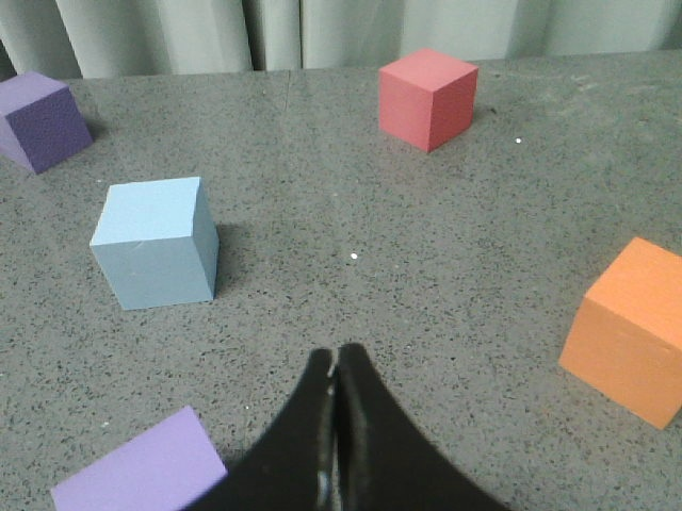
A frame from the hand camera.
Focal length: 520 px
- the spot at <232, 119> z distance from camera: 524 mm
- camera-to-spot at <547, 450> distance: 271 mm
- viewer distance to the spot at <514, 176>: 436 mm
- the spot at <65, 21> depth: 569 mm
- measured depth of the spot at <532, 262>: 366 mm
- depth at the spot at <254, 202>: 429 mm
